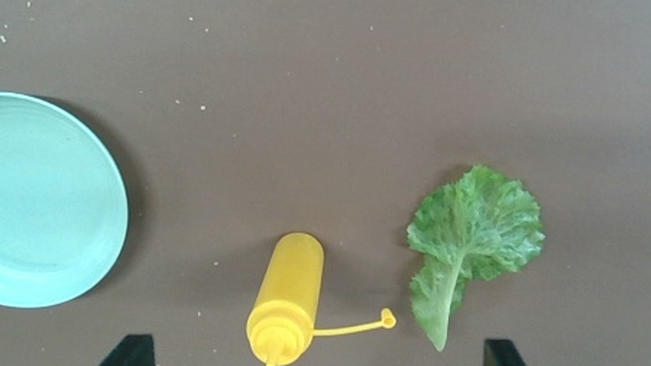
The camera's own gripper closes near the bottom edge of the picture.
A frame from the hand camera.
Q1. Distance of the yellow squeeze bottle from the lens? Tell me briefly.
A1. The depth is 15.0in.

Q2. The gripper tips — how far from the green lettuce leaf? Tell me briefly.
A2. The gap is 14.3in.

